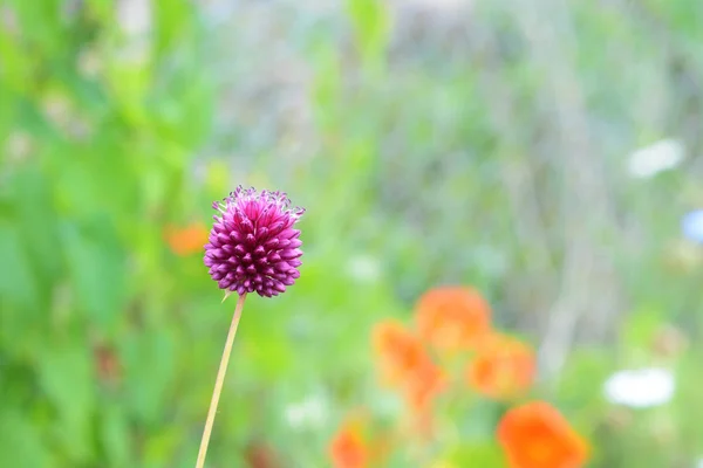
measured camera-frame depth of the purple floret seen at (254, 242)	33.4 cm
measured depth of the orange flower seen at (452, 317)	78.2 cm
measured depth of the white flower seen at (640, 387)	77.7 cm
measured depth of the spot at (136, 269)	60.3 cm
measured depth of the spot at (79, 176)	53.9 cm
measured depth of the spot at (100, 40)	58.2 cm
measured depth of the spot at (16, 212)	52.5 cm
